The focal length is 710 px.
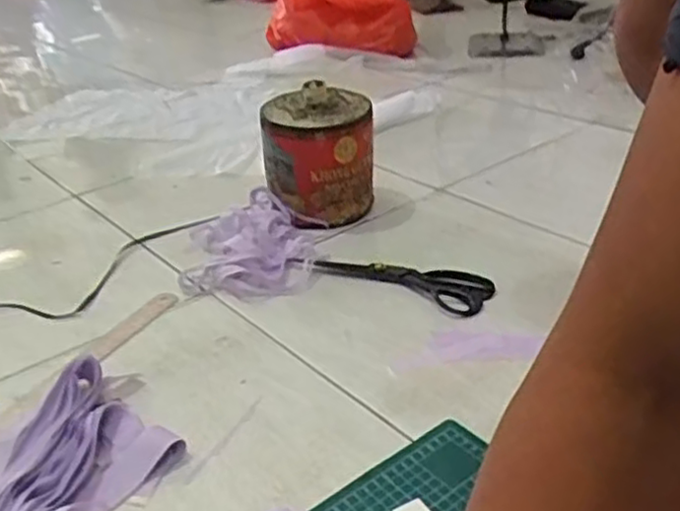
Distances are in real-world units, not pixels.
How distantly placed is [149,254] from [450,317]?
0.41 meters

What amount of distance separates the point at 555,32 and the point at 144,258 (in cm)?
131.2

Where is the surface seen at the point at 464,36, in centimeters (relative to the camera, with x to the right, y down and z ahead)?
(36.1, -63.5, 206.7)

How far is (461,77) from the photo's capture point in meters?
1.62

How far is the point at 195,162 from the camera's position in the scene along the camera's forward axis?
3.863 ft

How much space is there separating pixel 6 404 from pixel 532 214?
2.201 feet

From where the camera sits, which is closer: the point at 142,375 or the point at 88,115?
the point at 142,375

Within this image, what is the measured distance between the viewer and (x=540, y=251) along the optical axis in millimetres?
842

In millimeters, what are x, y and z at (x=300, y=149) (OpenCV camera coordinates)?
(-51, -135, 908)

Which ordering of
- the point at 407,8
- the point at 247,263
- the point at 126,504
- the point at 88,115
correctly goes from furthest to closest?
the point at 407,8
the point at 88,115
the point at 247,263
the point at 126,504

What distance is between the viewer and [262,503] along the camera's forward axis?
55.5 cm

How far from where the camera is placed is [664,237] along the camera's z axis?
0.769 ft

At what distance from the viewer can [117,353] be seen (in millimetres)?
731

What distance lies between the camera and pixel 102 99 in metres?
1.53

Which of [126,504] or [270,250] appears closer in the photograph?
[126,504]

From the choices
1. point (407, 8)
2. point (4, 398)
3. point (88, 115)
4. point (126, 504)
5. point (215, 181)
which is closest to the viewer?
point (126, 504)

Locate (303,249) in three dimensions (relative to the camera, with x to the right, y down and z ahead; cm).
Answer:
(-4.7, -0.8, 91.3)

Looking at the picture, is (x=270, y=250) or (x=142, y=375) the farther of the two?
(x=270, y=250)

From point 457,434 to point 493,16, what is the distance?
1.84m

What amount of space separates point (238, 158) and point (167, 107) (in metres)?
0.29

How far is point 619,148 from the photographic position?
1150 mm

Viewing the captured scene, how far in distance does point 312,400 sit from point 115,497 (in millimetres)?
197

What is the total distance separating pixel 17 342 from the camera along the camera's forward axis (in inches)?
29.62
